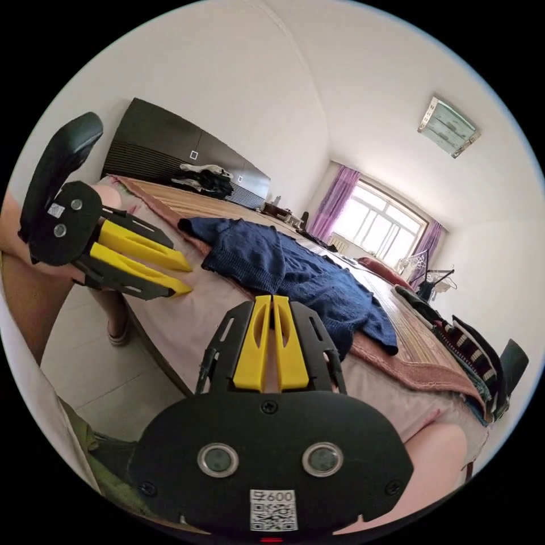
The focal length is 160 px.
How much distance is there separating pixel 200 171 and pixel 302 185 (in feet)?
13.60

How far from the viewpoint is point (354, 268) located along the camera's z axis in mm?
1368

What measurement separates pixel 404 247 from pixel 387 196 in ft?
6.43

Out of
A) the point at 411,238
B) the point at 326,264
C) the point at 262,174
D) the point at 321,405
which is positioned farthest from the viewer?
the point at 411,238

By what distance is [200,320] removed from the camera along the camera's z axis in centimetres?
24.4

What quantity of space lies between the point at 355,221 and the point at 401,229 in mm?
1771

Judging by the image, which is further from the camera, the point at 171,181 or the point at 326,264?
the point at 171,181

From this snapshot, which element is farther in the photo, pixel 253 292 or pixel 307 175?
pixel 307 175

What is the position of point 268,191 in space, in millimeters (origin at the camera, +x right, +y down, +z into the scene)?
(-76, -2023, 3369)

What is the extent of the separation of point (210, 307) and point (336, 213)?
6.24 metres

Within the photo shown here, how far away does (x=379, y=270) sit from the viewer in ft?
6.04

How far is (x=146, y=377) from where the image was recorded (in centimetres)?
60.4

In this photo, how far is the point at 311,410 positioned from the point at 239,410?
2.5cm

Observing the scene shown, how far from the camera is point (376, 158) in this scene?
334.8 cm

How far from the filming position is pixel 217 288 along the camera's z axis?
0.891 ft

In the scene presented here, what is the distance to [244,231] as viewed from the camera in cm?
59.7

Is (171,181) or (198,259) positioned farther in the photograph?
(171,181)

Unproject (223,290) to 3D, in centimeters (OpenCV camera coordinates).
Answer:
(-8.5, 1.9, 27.2)

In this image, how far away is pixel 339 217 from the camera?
543.2 cm

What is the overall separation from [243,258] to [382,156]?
545.7 centimetres

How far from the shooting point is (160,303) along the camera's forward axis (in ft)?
0.87

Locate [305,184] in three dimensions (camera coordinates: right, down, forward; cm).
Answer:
(107.5, -309.2, 460.7)

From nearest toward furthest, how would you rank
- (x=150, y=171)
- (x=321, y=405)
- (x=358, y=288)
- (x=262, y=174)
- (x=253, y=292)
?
1. (x=321, y=405)
2. (x=253, y=292)
3. (x=358, y=288)
4. (x=150, y=171)
5. (x=262, y=174)
